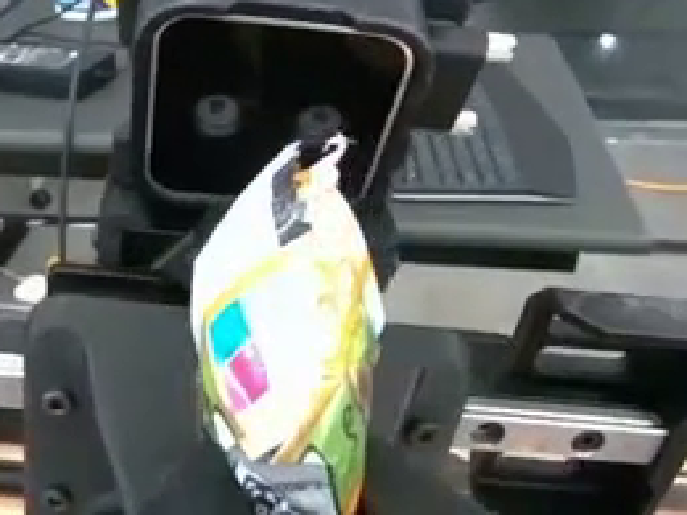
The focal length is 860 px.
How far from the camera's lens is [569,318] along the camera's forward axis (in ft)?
0.560

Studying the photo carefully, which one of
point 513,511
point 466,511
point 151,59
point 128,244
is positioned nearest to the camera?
point 466,511

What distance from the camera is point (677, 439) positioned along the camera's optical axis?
0.590 ft

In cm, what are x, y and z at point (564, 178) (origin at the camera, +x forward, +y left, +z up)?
(95.1, -22.0, 8.0)

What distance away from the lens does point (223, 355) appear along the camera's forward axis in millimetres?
84

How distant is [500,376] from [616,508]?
0.044m

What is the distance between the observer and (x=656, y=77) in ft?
11.857

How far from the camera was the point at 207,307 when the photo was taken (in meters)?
0.087

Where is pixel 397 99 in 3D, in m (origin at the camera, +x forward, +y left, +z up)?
(0.159, -0.009, 0.028)

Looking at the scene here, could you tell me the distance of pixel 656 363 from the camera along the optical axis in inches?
6.98

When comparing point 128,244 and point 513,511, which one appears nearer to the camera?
point 128,244

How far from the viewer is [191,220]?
17.3 centimetres

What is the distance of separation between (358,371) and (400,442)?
0.074m

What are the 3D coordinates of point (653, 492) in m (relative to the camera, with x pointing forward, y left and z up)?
(0.187, -0.062, -0.048)

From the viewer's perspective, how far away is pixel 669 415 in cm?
18.1

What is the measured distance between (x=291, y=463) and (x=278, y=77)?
0.092 m

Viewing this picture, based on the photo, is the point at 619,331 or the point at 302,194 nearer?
the point at 302,194

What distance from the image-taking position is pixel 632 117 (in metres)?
3.598

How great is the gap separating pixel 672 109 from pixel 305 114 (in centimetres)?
368.2

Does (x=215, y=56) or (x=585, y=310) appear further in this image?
(x=585, y=310)

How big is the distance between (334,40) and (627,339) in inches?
2.98

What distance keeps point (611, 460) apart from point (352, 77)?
0.100m

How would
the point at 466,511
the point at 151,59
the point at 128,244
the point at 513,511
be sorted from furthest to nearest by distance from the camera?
1. the point at 513,511
2. the point at 128,244
3. the point at 151,59
4. the point at 466,511
